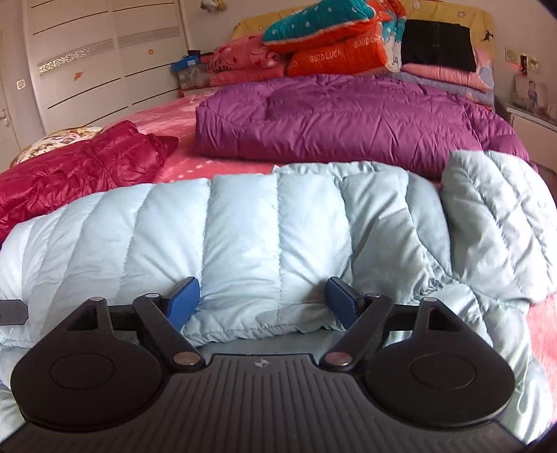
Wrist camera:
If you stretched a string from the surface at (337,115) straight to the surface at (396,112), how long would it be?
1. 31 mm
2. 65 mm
2
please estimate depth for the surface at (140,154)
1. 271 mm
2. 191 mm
1
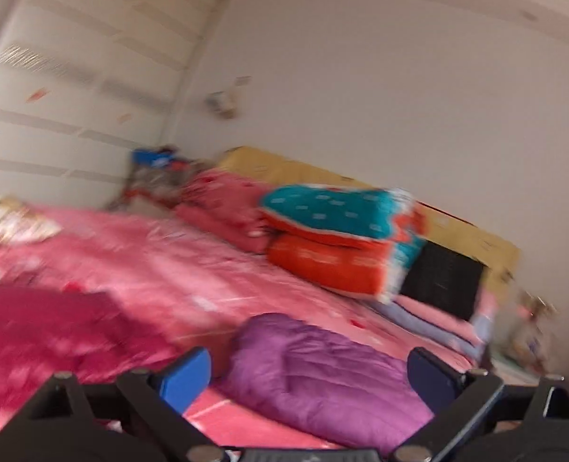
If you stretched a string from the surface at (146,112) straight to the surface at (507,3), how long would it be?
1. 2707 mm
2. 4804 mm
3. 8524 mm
1
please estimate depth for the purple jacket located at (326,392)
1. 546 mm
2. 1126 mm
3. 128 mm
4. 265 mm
1
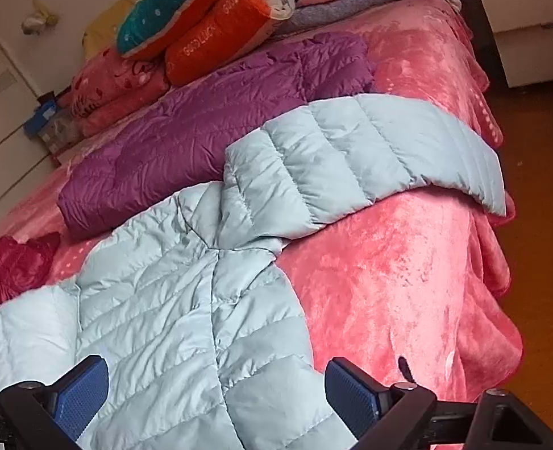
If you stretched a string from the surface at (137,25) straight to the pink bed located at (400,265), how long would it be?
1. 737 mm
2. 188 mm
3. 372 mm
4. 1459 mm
4
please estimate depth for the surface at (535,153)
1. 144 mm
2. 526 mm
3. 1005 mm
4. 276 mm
3
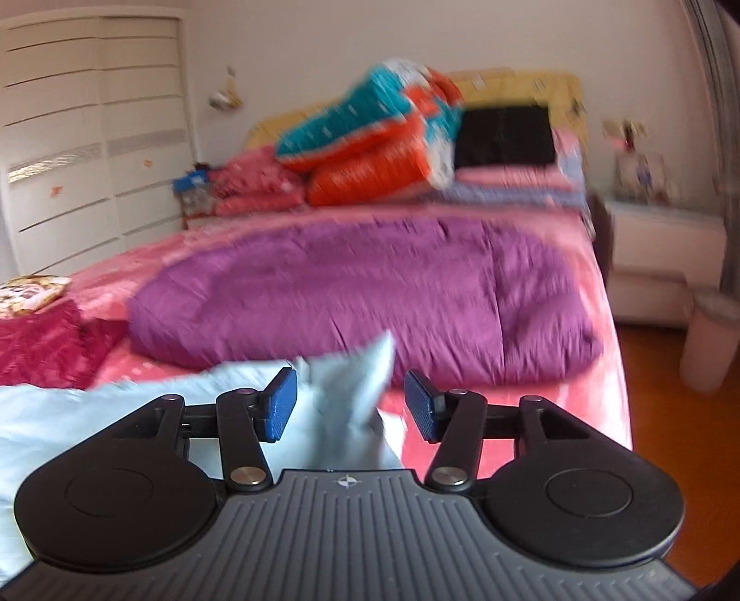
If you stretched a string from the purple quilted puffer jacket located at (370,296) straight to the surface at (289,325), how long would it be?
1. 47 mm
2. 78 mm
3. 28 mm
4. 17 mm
2
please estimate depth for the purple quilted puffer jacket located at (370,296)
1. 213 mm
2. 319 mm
2
